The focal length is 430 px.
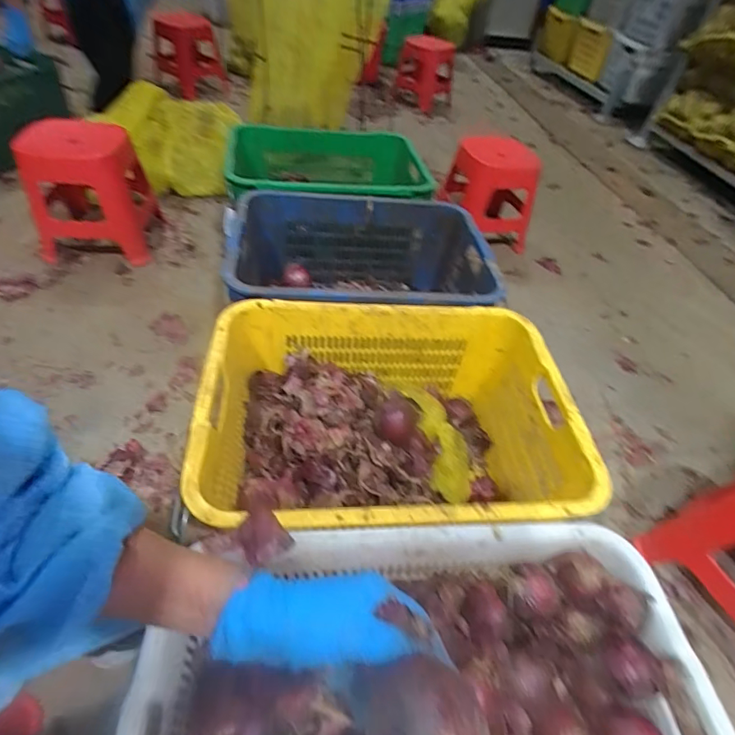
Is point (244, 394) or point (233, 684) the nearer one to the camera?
point (233, 684)

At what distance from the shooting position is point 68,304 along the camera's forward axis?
1.183m

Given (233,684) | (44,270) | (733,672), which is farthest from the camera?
(44,270)

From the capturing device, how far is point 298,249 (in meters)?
1.246

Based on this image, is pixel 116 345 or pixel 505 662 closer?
pixel 505 662

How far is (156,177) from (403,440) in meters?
1.383

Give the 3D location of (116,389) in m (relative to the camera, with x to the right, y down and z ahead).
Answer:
(-0.587, 0.051, 1.010)

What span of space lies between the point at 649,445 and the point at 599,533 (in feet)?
2.045

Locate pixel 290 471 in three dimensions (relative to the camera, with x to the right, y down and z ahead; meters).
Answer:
(-0.138, 0.188, 0.778)

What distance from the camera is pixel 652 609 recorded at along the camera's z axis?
0.524m

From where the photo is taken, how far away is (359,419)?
848 mm

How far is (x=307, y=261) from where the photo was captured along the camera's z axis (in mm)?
1276

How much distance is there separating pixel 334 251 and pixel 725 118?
2193 mm

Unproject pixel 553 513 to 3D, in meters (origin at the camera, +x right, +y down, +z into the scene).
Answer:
(0.256, 0.201, 0.593)

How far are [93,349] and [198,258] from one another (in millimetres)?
466

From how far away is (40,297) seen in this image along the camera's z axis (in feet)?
3.849

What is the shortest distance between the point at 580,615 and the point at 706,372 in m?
1.046

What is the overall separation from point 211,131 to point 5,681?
1.590 metres

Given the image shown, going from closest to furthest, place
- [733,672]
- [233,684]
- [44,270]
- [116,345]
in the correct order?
1. [233,684]
2. [733,672]
3. [116,345]
4. [44,270]

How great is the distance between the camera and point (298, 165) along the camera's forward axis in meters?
1.655

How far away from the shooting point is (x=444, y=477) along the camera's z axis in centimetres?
84.6

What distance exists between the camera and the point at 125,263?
1299 mm

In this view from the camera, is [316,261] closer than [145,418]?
No
